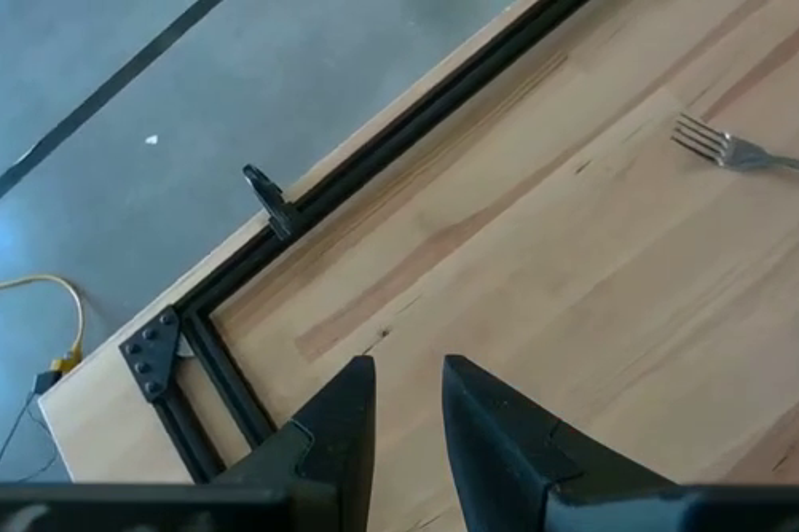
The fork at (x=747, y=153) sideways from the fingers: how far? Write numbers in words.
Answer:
right: twenty-six centimetres
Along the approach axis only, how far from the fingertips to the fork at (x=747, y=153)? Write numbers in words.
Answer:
twenty-eight centimetres
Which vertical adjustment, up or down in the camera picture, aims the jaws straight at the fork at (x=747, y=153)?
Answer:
up
